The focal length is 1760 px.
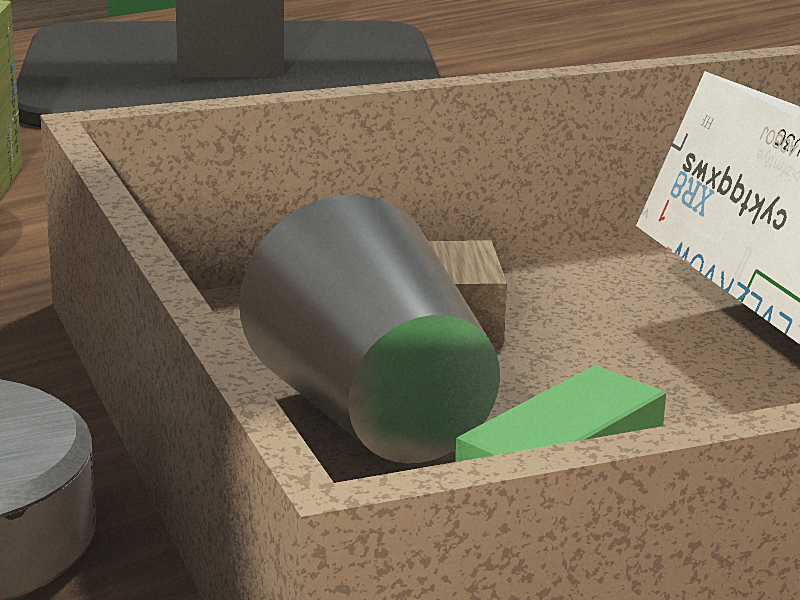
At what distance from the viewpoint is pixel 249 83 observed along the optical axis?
2.962 feet

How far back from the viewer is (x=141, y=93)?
2.898 feet

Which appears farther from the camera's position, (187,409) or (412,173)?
(412,173)

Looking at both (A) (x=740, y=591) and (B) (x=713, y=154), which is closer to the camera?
(A) (x=740, y=591)

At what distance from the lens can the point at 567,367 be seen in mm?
620

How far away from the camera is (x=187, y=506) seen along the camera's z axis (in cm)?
48.9

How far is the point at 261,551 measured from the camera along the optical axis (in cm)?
41.9

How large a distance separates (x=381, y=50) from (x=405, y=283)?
1.498 feet

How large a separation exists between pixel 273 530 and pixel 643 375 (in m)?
0.240

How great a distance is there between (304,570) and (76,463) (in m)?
0.123

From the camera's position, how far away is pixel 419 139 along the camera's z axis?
0.685 meters

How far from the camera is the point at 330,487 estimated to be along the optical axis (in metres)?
0.395

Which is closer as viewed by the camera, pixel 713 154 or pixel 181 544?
pixel 181 544

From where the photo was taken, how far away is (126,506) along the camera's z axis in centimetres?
53.1

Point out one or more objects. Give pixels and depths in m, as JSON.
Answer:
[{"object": "cup", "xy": [369, 327], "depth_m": 0.516}]

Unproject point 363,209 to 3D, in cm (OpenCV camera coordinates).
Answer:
(-1.2, -2.9, 56.8)

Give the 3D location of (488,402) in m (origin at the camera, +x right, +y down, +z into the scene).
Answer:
(0.027, 0.031, 0.533)
